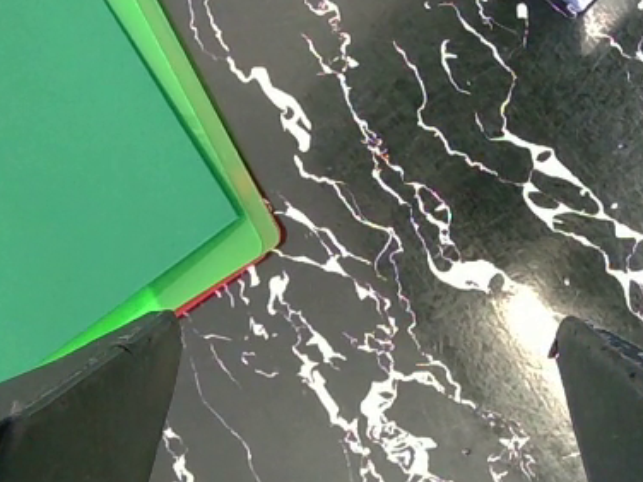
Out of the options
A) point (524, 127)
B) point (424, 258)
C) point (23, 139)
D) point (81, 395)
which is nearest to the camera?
point (81, 395)

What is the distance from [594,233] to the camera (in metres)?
0.285

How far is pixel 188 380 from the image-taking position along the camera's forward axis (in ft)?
1.254

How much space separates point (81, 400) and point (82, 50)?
0.321 m

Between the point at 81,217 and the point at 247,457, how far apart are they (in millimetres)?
159

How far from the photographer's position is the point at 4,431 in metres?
0.083

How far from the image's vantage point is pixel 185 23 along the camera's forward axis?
368 mm

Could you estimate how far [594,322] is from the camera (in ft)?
0.944

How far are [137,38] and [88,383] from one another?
0.308 meters

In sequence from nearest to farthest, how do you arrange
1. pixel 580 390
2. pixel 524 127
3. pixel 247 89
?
pixel 580 390 → pixel 524 127 → pixel 247 89

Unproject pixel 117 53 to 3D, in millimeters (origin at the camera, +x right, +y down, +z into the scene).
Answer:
(-111, -103, 375)

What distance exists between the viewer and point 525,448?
11.98 inches

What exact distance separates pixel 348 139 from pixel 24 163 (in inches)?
7.33

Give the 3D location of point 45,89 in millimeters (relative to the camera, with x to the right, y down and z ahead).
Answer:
(-154, -85, 385)

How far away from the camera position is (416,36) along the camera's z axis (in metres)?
0.314

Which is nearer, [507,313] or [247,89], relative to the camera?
[507,313]

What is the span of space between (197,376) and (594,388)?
0.288 metres

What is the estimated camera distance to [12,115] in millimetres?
389

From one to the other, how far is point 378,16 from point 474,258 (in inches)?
4.96

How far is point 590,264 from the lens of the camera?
28.7cm

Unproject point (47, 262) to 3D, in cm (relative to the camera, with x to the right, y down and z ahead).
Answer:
(-15.0, 1.2, 37.8)

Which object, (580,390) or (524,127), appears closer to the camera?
(580,390)

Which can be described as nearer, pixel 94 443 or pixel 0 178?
pixel 94 443
